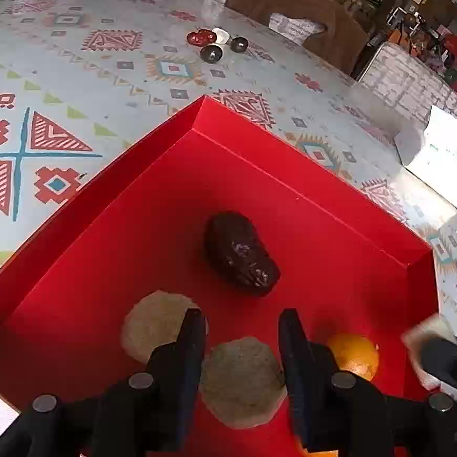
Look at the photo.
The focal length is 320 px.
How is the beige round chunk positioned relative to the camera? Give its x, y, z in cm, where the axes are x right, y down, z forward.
(-0.1, 5.4, 10.7)
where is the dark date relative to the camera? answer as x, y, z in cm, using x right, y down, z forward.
(-0.1, 1.3, 17.0)
